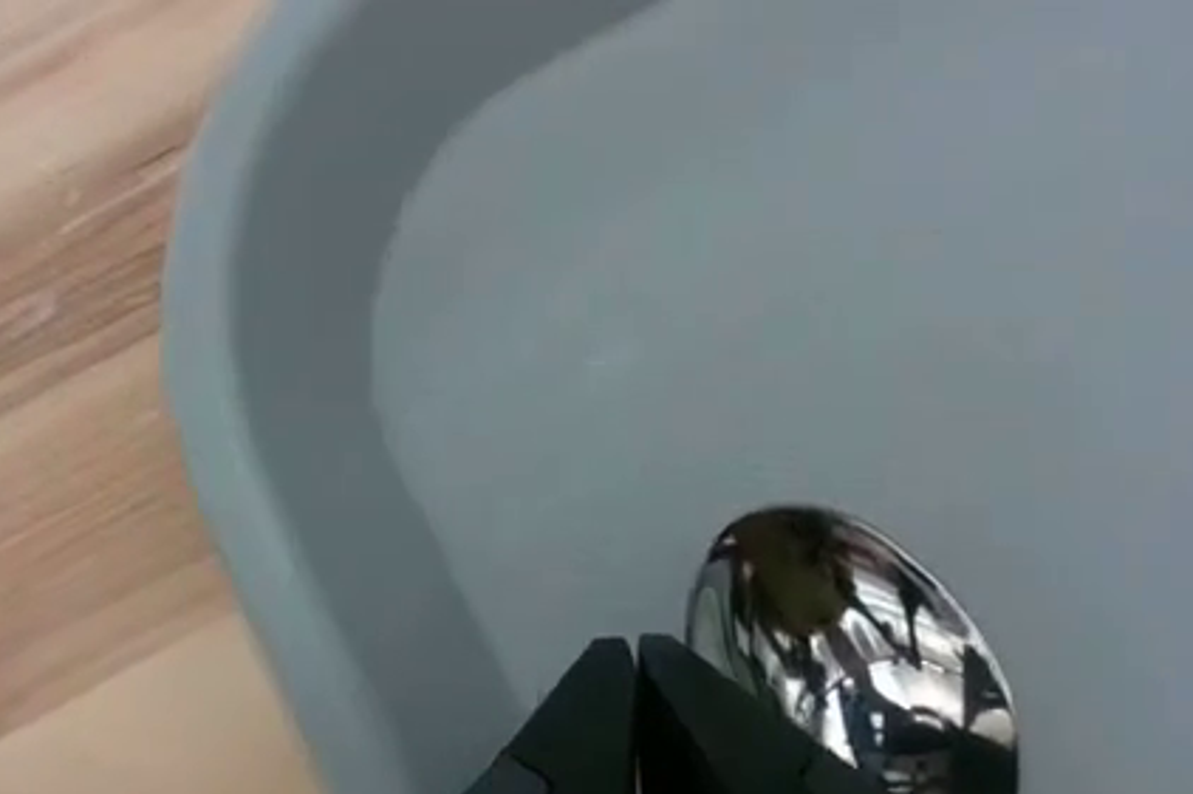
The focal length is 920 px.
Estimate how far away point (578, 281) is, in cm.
13.1
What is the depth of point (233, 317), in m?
0.115
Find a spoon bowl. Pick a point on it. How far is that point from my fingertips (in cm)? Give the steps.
Where the fingertips would meet: pixel (630, 678), depth ≈ 11.0 cm
Spoon bowl: pixel (852, 673), depth ≈ 10.8 cm
Forward = object depth - fingertip depth = 10.8 - 11.0 = -0.2 cm
Right of the fingertips ≈ 2.6 cm
Down from the fingertips ≈ -0.1 cm
Total distance = √(forward² + right² + down²) = √((-0.2)² + 2.6² + (-0.1)²) = 2.6 cm
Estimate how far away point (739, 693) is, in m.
0.088
